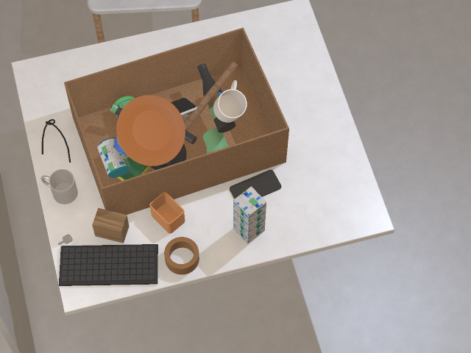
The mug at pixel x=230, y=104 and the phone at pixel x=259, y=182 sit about 0.27 metres from each other.
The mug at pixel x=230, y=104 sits 3.49 metres from the camera.
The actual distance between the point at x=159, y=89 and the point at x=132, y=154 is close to 0.35 metres.
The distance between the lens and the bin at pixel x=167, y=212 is 3.49 metres.
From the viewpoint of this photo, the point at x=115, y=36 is 4.70 metres away.
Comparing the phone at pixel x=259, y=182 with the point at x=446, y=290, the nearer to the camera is the phone at pixel x=259, y=182.
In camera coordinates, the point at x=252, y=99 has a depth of 3.68 metres.
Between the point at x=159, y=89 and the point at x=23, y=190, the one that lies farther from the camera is the point at x=23, y=190.
